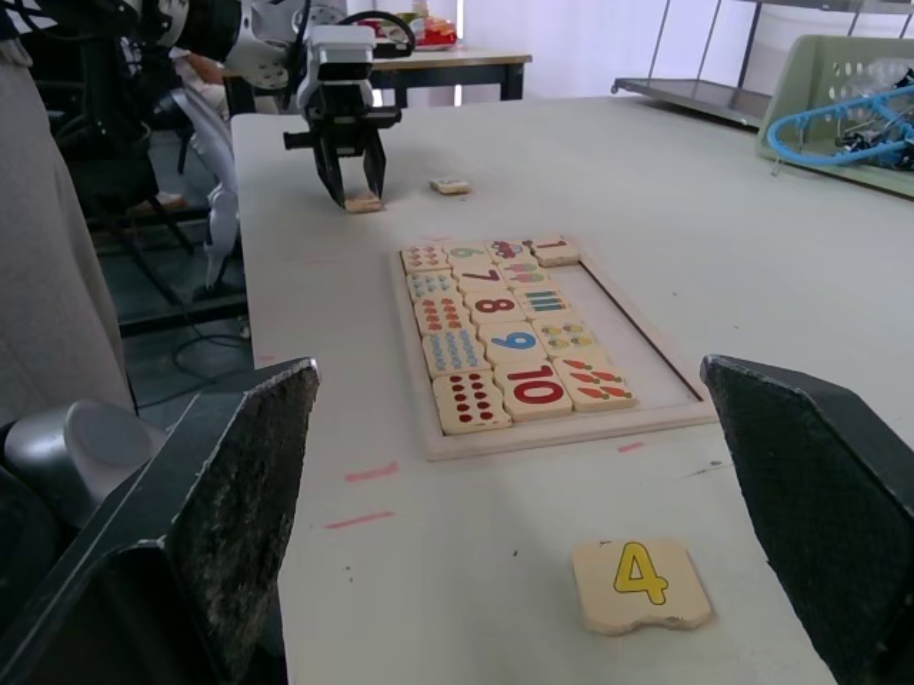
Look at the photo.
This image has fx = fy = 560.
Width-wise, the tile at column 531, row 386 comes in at 1 inch.
